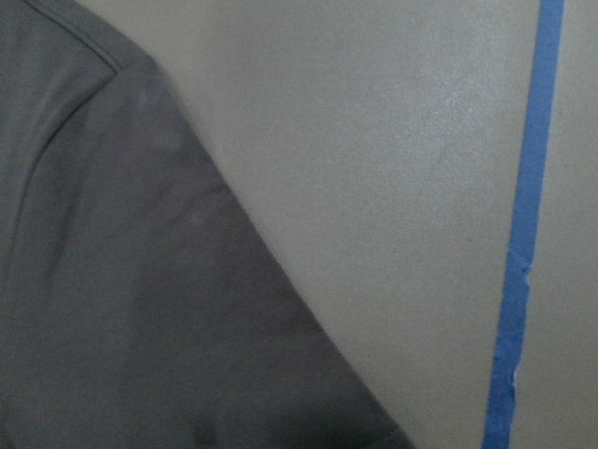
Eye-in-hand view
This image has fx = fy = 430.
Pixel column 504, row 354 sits 17 centimeters from the camera.
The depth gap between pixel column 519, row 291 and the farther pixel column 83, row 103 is 3 centimeters.
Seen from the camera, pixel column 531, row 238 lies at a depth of 17 centimeters.
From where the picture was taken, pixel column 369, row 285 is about 17 centimeters away.
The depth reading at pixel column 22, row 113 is 20 centimeters.
